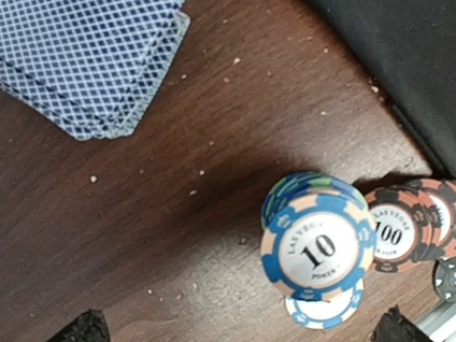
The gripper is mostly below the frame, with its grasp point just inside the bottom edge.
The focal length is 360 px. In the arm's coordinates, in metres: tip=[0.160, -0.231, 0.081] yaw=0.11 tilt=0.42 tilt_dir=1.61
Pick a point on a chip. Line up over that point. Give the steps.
Chip: pixel (310, 314)
Where the gripper would land: (238, 258)
Gap right in the image ≈ 0.036 m
Gap up in the image ≈ -0.031 m
Image right, in the arm's axes = (cos(yaw), sin(yaw)) = (cos(0.11), sin(0.11)) = (0.994, 0.110)
Image up, in the arm's axes = (-sin(yaw), cos(yaw)) = (-0.110, 0.994)
Move = gap right × image right + gap up × image up = 0.036 × (0.994, 0.110) + (-0.031) × (-0.110, 0.994) = (0.039, -0.027) m
Target = tip + move = (0.160, -0.231) + (0.039, -0.027) = (0.199, -0.258) m
Distance to move = √(0.039² + (-0.027)²) = 0.047 m
Lined up before moving (within 0.02 m)? 0.047 ≥ 0.02, so no
